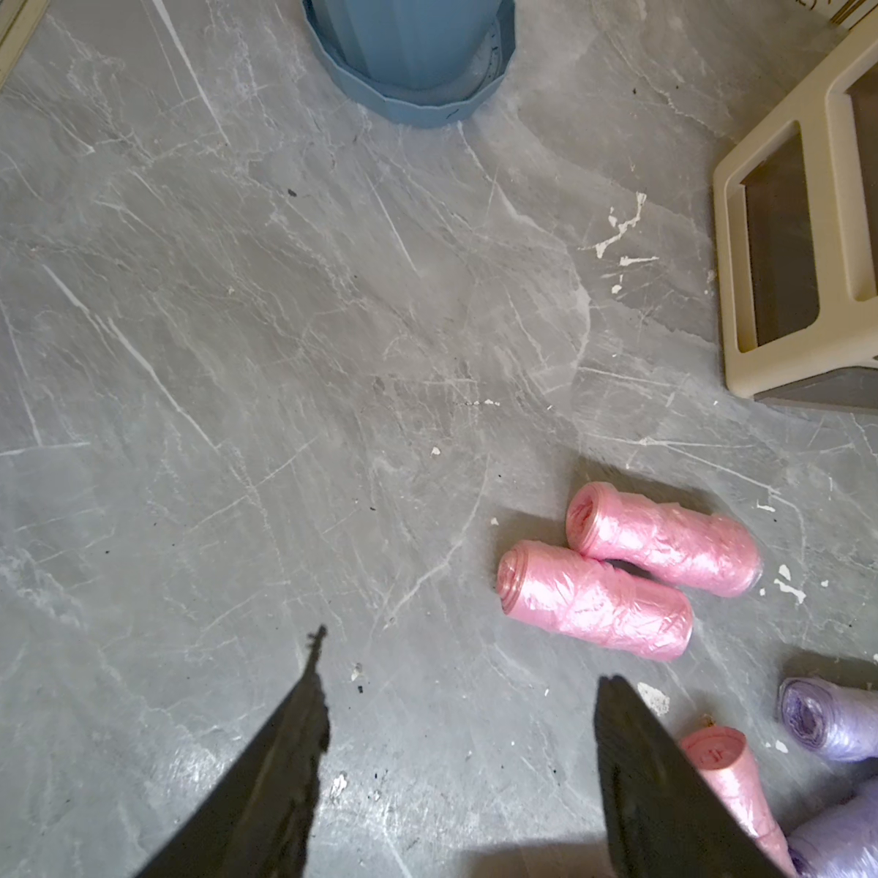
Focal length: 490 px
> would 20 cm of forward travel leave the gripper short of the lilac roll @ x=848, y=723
no
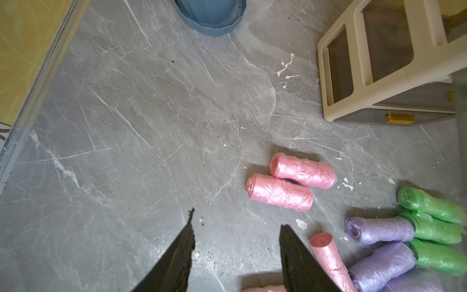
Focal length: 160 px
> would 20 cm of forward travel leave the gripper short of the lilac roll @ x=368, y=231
no
